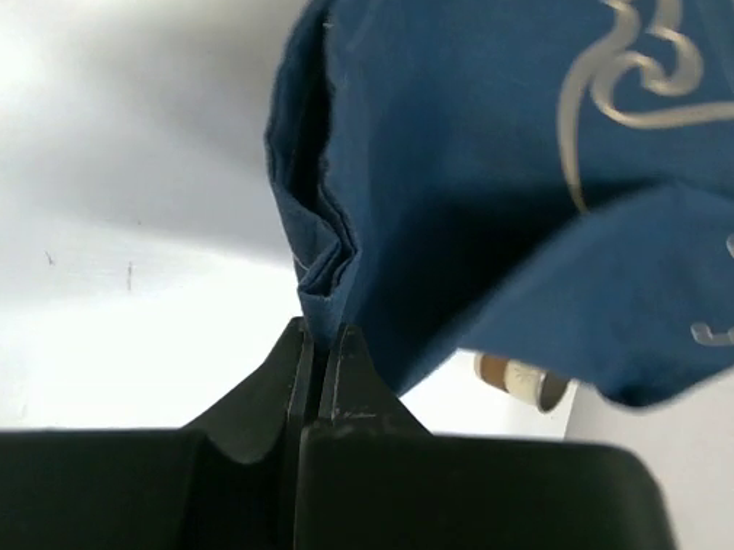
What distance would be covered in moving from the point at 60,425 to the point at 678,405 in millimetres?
842

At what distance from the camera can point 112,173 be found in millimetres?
308

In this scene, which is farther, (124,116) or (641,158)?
(641,158)

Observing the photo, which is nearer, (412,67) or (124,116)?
(412,67)

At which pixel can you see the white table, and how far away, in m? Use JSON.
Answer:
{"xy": [55, 135], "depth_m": 0.283}

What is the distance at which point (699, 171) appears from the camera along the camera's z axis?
1.112 ft

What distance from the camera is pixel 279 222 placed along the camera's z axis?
15.68 inches

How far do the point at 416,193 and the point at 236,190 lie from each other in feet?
0.488

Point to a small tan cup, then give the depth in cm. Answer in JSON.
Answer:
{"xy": [521, 379], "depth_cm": 60.8}

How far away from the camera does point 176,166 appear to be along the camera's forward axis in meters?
0.334

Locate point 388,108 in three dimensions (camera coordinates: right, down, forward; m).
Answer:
(0.008, -0.066, 0.226)

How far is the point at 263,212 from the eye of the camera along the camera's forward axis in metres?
0.388

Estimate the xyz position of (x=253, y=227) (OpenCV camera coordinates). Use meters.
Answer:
(-0.077, -0.033, 0.385)

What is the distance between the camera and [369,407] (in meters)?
0.089

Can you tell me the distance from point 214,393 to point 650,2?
35.2cm

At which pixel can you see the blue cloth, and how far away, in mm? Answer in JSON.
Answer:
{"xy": [491, 164], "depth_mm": 292}

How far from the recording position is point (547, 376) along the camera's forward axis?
1.957 ft

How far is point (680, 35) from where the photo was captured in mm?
307

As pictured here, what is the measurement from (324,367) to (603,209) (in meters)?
0.281

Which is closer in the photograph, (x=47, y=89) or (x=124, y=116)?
(x=47, y=89)
